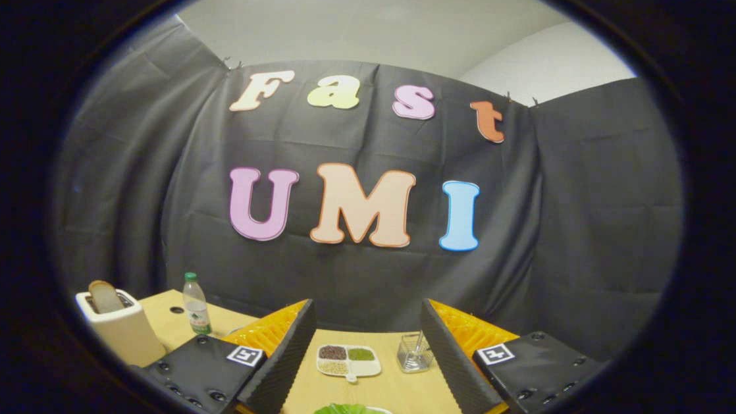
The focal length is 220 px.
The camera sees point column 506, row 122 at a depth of 0.982 metres.
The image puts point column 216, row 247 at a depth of 0.727 metres.
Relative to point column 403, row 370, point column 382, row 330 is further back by 0.353 metres.
